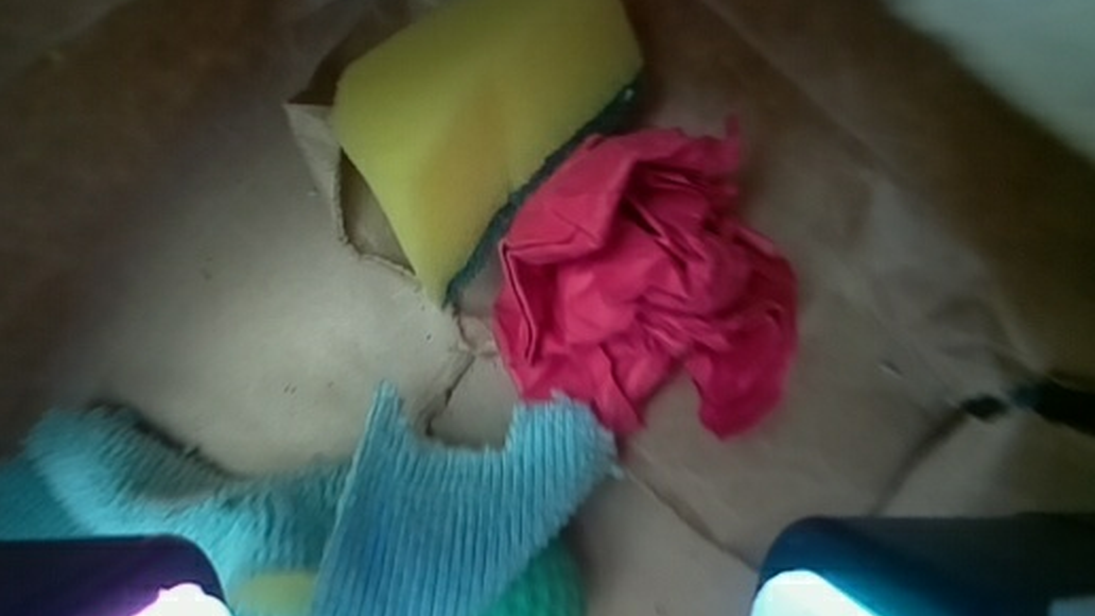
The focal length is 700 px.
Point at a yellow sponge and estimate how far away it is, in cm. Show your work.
Pixel: (455, 111)
Edges: (376, 194), (630, 29)
Size in pixels = sqrt((630 - 376)^2 + (194 - 29)^2) = 303 px
Actual size: about 5.3 cm
Depth = focal length * actual size / size in pixels = 700 * 5.3 / 303 = 12.2 cm
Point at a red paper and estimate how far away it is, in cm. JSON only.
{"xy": [639, 281], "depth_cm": 10.3}
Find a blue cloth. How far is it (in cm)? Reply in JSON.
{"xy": [412, 532], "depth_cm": 11.7}
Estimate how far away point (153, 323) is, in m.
0.161
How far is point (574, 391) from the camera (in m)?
0.127
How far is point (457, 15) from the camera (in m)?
0.120
